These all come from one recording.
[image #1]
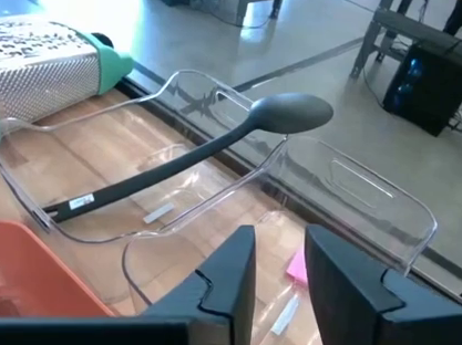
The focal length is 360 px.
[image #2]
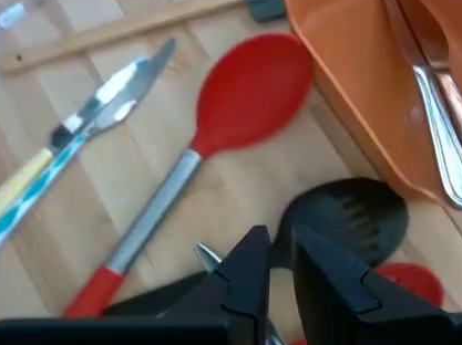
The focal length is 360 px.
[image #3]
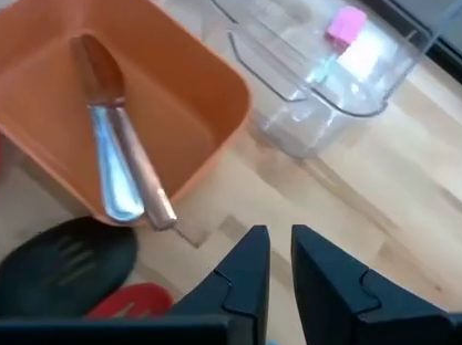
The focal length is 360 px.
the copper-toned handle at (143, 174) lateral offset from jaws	7.9 cm to the left
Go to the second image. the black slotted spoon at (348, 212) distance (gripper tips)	15.2 cm
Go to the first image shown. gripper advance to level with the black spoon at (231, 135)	29.6 cm
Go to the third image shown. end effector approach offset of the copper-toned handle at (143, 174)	11.8 cm
